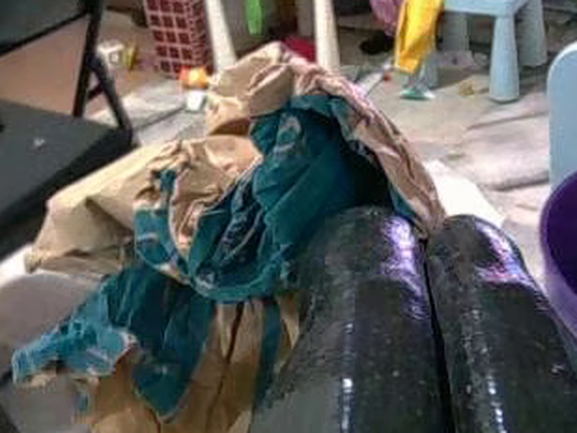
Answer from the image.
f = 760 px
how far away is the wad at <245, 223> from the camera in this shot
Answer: That's 0.114 meters.
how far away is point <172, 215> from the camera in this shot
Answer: That's 0.123 meters.
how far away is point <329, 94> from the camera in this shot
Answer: That's 0.127 meters.
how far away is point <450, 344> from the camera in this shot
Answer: That's 0.067 meters.
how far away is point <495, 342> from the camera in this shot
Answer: That's 0.064 meters.
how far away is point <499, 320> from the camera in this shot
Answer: That's 0.067 meters.
